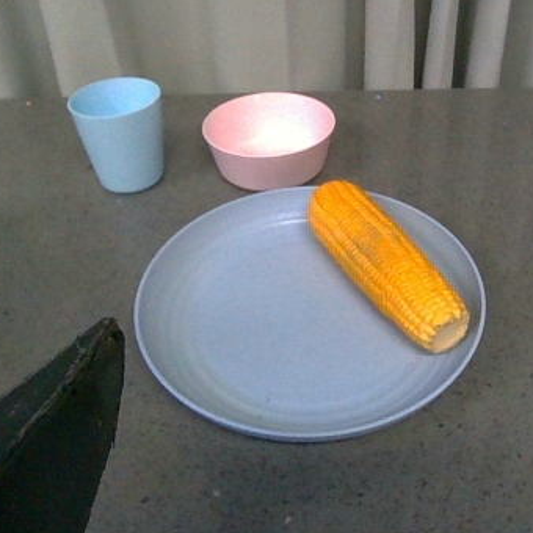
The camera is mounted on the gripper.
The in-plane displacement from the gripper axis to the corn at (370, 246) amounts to 0.020 metres right and 0.172 metres down.
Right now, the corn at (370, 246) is 0.320 metres from the gripper tips.
